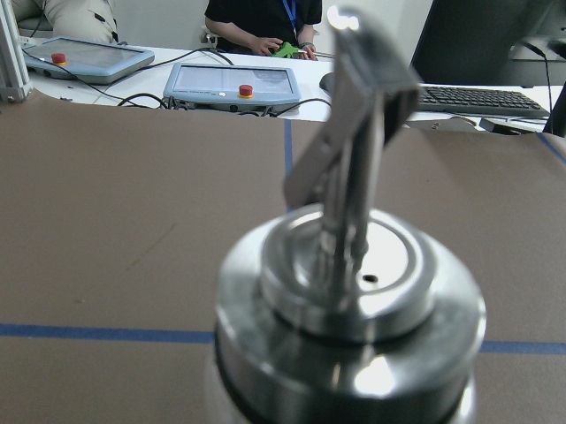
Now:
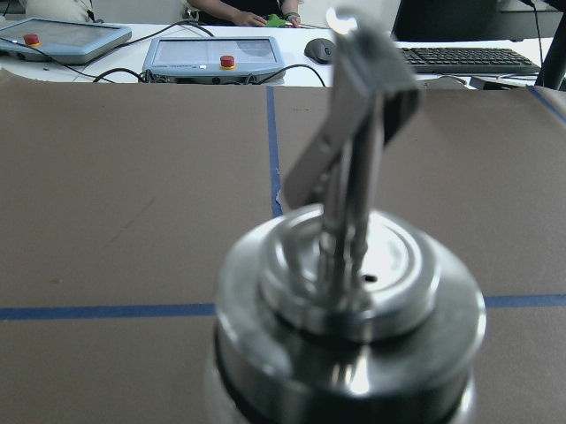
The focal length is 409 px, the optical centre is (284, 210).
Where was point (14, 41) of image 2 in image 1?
[42, 59]
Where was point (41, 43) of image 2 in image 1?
[67, 62]
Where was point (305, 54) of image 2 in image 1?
[320, 86]
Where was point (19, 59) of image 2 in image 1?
[44, 76]
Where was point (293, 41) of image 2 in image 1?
[309, 74]
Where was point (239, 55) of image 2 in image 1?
[257, 84]
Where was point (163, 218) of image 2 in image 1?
[182, 244]
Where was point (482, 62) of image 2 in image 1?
[492, 104]
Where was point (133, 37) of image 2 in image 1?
[155, 61]
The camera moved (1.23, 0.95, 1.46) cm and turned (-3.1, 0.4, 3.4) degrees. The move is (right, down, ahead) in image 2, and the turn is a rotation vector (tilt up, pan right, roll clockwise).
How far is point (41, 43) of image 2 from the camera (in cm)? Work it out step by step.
In image 1: (67, 62)
Lens distortion: small
Without the rotation = (67, 62) rotated by (3.1, -0.4, -3.4) degrees = (50, 50)
Disparity in x = 50 - 41 = 9 px, too small to triangulate
Depth ≈ 91.1 cm
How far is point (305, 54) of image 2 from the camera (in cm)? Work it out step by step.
In image 1: (320, 86)
Lens distortion: small
Without the rotation = (320, 86) rotated by (3.1, -0.4, -3.4) degrees = (310, 60)
Disparity in y = 60 - 54 = 6 px, too small to triangulate
Depth ≈ 102.4 cm
